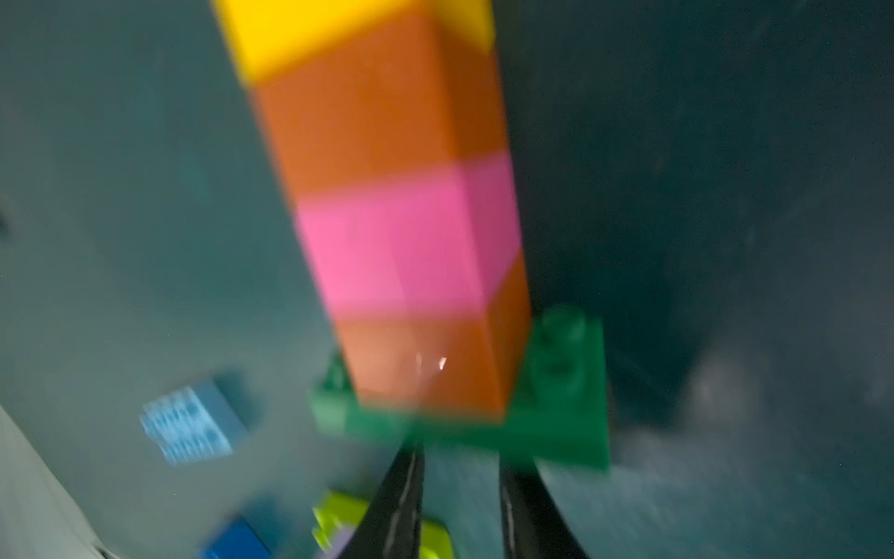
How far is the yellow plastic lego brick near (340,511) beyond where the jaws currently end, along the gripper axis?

Approximately 20 millimeters.

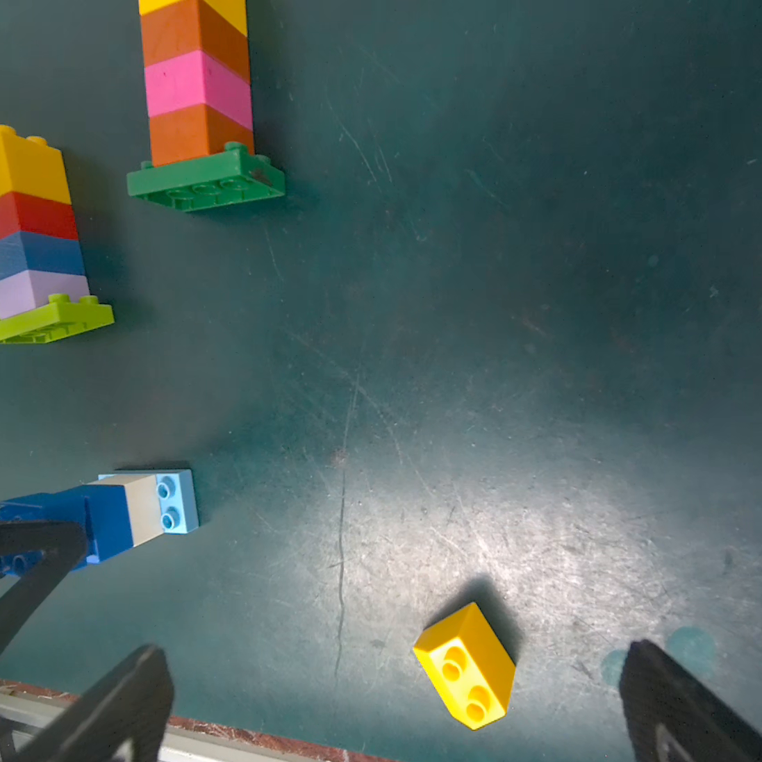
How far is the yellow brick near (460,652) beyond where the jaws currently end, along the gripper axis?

Approximately 63 millimeters.

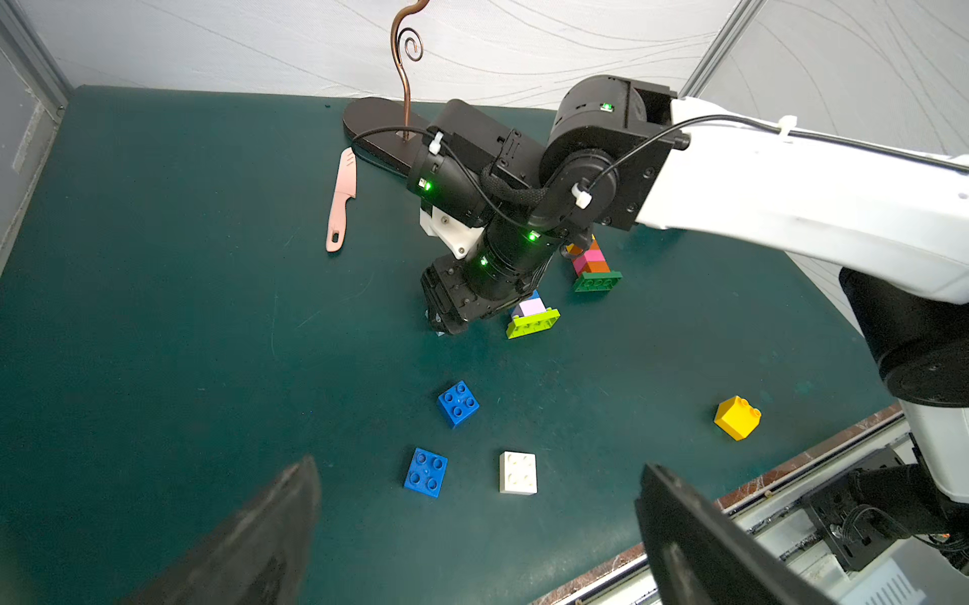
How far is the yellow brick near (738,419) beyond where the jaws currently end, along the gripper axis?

Approximately 235 millimeters.

